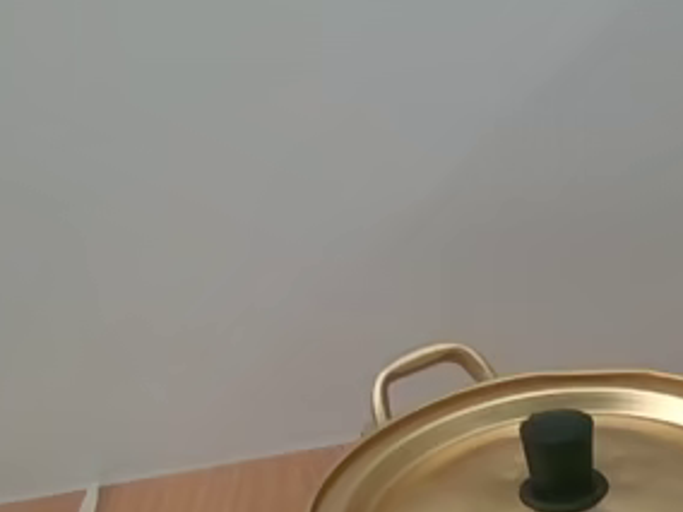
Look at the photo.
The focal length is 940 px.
**Question:** How far is the small black knob at pixel column 561, row 462 to the lid at pixel column 669, row 491? Use a full sentence.
**Answer:** The real-world distance between the small black knob at pixel column 561, row 462 and the lid at pixel column 669, row 491 is approximately 3.7 cm.

**Question:** What's the camera's distance to the lid at pixel column 669, row 491? Use a full sentence.
**Answer:** The z-distance from the camera to the lid at pixel column 669, row 491 is 27.2 cm.

**Question:** The small black knob at pixel column 561, row 462 is less than 57 cm from camera, true?
**Answer:** yes

**Question:** How far away from the viewer does point column 321, row 366 sit? Use a full sentence.
**Answer:** From the viewpoint of this photo, point column 321, row 366 is 48.9 cm away.

